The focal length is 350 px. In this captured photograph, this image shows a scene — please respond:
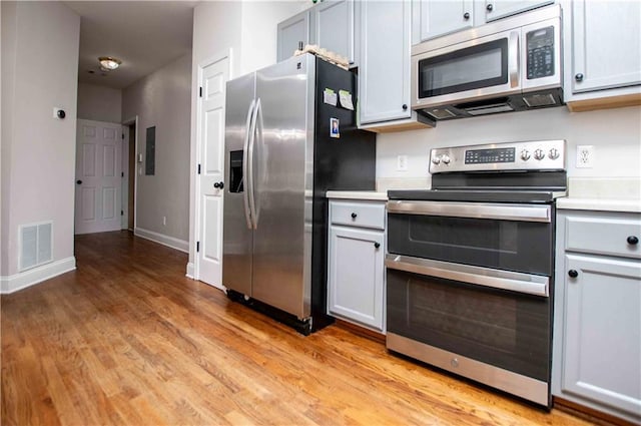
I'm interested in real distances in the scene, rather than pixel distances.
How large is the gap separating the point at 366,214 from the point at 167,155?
4094 mm

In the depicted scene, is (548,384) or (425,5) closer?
(548,384)

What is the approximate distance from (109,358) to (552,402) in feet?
6.82

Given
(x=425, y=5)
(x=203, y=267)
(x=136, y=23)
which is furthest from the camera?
(x=136, y=23)

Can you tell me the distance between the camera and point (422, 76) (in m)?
2.00

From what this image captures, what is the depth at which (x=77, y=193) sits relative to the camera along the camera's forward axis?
591 centimetres

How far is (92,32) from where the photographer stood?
418cm

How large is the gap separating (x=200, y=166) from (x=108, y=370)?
202cm

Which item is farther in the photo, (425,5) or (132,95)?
(132,95)

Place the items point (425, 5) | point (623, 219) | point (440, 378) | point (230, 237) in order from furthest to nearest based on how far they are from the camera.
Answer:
point (230, 237)
point (425, 5)
point (440, 378)
point (623, 219)

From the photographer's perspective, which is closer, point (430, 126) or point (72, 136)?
point (430, 126)

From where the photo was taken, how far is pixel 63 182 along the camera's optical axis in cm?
349

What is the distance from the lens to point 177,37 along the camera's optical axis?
4266mm

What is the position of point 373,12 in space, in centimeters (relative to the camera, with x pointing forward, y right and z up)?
(223, 34, 129)

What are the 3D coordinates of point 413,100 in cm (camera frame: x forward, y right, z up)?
(204, 55, 66)

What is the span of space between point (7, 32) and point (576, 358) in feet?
15.1

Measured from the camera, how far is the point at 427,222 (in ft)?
5.53

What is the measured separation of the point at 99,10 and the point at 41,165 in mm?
1767

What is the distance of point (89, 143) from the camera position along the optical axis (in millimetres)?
6086

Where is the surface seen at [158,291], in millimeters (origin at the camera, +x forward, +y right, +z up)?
(2961, -1386, -669)

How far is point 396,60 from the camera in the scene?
7.01 ft

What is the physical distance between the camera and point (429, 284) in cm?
167

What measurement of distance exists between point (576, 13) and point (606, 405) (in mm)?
1643
